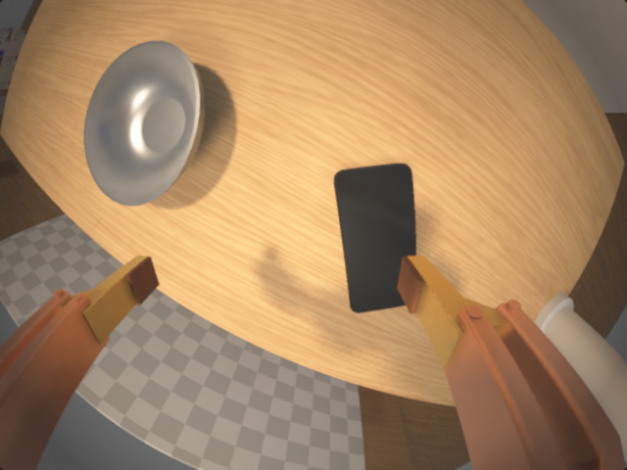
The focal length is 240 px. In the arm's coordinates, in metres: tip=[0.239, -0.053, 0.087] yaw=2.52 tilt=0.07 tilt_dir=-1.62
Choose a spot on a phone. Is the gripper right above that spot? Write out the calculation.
Phone: pixel (375, 231)
Going straight down, the gripper lands at: (300, 206)
Error right in the image ≈ 0.065 m
Error up in the image ≈ -0.020 m
Image right, in the arm's axes = (cos(yaw), sin(yaw)) = (cos(2.52), sin(2.52)) = (-0.813, 0.582)
Image up, in the arm's axes = (-sin(yaw), cos(yaw)) = (-0.582, -0.813)
Move = error right × image right + error up × image up = 0.065 × (-0.813, 0.582) + (-0.020) × (-0.582, -0.813) = (-0.041, 0.054) m
New position = tip + move = (0.239, -0.053) + (-0.041, 0.054) = (0.198, 0.001) m
Length of the move = √((-0.041)² + 0.054²) = 0.068 m
Lined up (within 0.02 m)? 0.068 ≥ 0.02, so no
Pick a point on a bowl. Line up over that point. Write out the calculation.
Bowl: pixel (144, 122)
Going straight down, the gripper lands at: (300, 206)
Error right in the image ≈ -0.158 m
Error up in the image ≈ 0.095 m
Image right, in the arm's axes = (cos(yaw), sin(yaw)) = (cos(2.52), sin(2.52)) = (-0.813, 0.582)
Image up, in the arm's axes = (-sin(yaw), cos(yaw)) = (-0.582, -0.813)
Move = error right × image right + error up × image up = -0.158 × (-0.813, 0.582) + 0.095 × (-0.582, -0.813) = (0.073, -0.169) m
New position = tip + move = (0.239, -0.053) + (0.073, -0.169) = (0.312, -0.222) m
Length of the move = √(0.073² + (-0.169)²) = 0.184 m
Lined up before the move (within 0.02 m)? 0.184 ≥ 0.02, so no
